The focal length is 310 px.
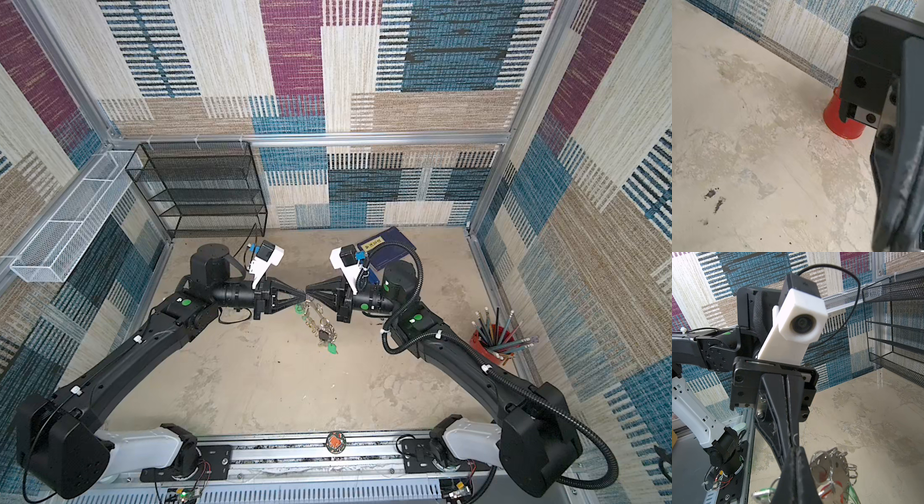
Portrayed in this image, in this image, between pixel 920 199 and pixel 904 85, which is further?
pixel 904 85

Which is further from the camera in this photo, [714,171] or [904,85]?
[714,171]

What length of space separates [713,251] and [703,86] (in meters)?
0.276

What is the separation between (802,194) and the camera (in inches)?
19.69

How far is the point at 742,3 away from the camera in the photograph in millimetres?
766

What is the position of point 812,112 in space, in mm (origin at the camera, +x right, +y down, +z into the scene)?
(34, -27, 640)

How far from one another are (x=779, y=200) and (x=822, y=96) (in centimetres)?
27.5

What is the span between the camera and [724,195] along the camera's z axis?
1.510ft

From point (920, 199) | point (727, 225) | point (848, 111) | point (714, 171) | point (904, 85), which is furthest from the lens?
point (714, 171)

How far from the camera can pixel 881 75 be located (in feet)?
0.509

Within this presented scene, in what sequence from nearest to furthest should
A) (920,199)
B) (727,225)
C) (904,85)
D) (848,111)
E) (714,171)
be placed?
(920,199) < (904,85) < (848,111) < (727,225) < (714,171)

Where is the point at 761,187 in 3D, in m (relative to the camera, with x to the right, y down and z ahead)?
(-0.047, 0.084, 0.487)

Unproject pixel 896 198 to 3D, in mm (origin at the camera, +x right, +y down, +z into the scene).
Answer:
(29, 20, 87)

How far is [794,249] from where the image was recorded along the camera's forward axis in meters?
0.438

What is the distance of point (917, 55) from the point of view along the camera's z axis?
11.9 centimetres

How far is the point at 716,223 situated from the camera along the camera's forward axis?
0.434 m

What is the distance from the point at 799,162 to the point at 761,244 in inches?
5.86

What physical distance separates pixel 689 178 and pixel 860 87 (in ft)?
1.152

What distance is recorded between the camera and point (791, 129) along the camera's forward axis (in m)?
0.586

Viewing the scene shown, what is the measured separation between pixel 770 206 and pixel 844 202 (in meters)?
0.122

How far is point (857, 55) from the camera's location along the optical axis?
0.147 m

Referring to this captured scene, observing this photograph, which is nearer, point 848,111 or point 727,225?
point 848,111

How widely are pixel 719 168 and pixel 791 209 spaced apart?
11.5cm
